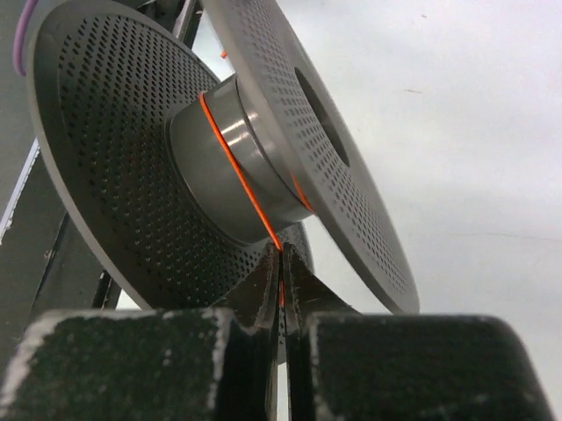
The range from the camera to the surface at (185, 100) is 7.4 in.
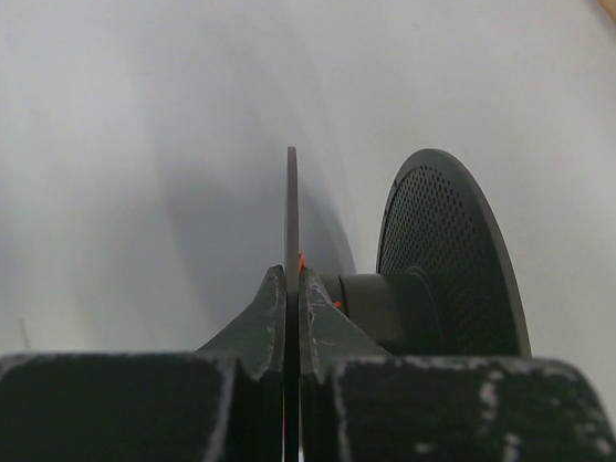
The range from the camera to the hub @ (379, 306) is 7.2 in.
